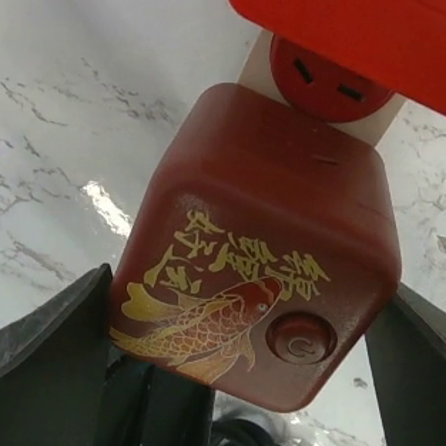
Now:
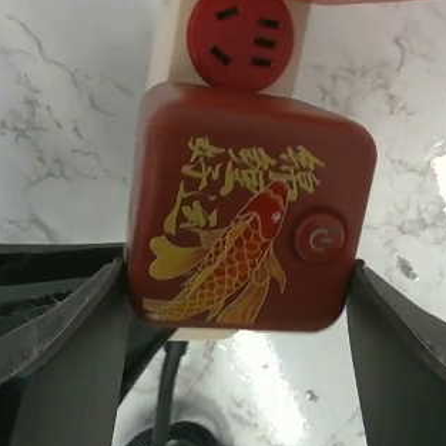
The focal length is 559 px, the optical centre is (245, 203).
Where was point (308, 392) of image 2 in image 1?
[355, 380]
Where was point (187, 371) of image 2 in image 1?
hidden
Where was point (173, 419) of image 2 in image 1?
[219, 415]
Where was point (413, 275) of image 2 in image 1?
out of view
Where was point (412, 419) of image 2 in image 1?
on the gripper
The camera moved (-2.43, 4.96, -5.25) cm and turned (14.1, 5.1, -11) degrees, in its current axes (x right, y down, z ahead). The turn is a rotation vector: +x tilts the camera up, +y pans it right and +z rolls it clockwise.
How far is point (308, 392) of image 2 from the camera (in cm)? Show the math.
In image 1: (355, 380)
Lens distortion: small
Without the rotation = (355, 380) rotated by (-14.1, -5.1, 11) degrees = (261, 560)
Parallax in y = 560 - 392 = 168 px
Pixels from centre = 560 - 203 = 357 px
Depth = (focal length · move down - pixels from centre · move ahead) / parallax = (559 · 4.96 - 357 · (-5.25)) / 168 = (2772.64 - (-1874.25)) / 168 = 4646.89 / 168 = 27.7 cm
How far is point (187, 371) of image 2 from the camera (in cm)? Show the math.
In image 1: hidden, so can't triangulate
Depth by eye ≈ 28.7 cm
